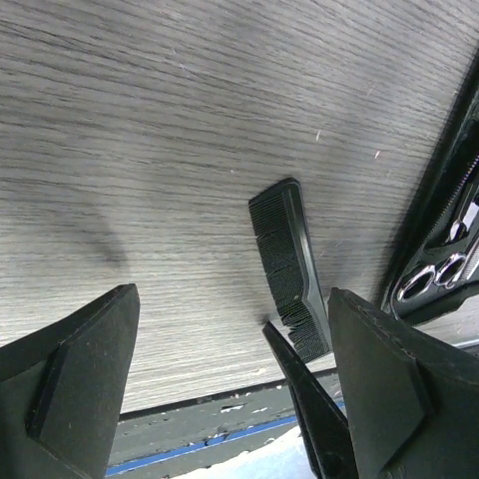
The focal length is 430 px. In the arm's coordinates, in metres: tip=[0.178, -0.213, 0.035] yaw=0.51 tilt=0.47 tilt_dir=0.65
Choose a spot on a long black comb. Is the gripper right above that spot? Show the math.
Long black comb: pixel (275, 209)
Going straight down, the gripper lands at: (202, 247)
Error right in the picture ≈ 0.029 m
Error up in the picture ≈ 0.011 m
Picture right, in the arm's axes = (cos(yaw), sin(yaw)) = (cos(0.51), sin(0.51)) = (0.873, 0.488)
Picture up, in the arm's axes = (-sin(yaw), cos(yaw)) = (-0.488, 0.873)
Move = error right × picture right + error up × picture up = 0.029 × (0.873, 0.488) + 0.011 × (-0.488, 0.873) = (0.020, 0.024) m
New position = tip + move = (0.178, -0.213) + (0.020, 0.024) = (0.198, -0.189) m
Length of the move = √(0.020² + 0.024²) = 0.031 m
Lined up (within 0.02 m)? 0.031 ≥ 0.02, so no
